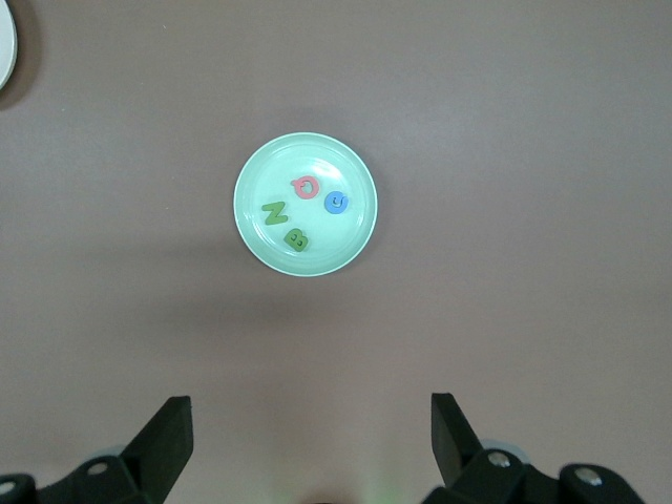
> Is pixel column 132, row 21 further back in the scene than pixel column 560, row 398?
no
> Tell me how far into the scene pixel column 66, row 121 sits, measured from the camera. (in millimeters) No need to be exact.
566
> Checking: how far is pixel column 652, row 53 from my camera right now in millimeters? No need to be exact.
541
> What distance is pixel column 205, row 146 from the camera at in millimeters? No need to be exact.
570
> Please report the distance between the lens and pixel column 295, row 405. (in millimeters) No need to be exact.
636
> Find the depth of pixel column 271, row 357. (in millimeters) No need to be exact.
623
